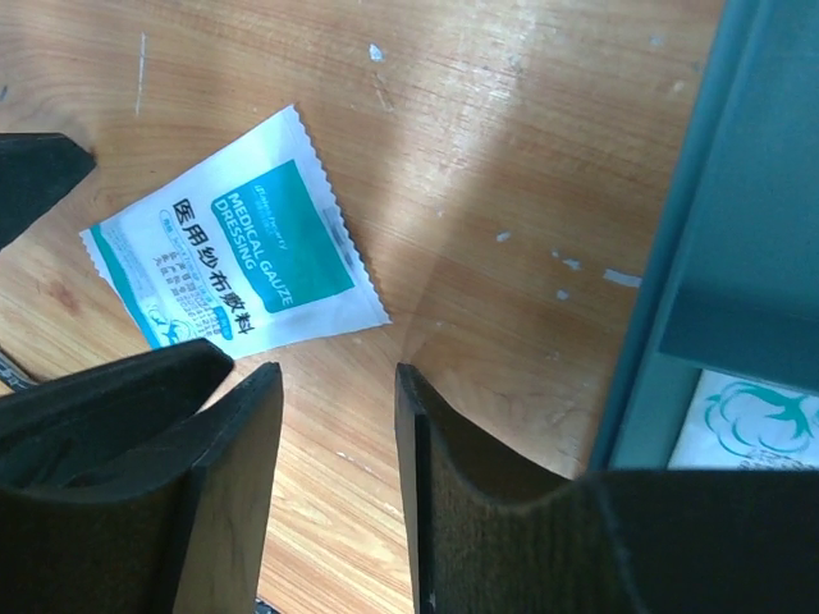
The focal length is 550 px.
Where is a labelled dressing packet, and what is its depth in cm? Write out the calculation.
Position in the image: (227, 261)
Edge pixels: (187, 171), (268, 348)
Apparent size = √((268 - 187)² + (348 - 171)²) = 195 px
True size ≈ 5.7 cm
Depth = focal length · true size / apparent size = 550 · 5.7 / 195 = 16.1 cm
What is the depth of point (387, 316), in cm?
14.5
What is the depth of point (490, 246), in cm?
12.3
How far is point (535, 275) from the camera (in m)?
0.121
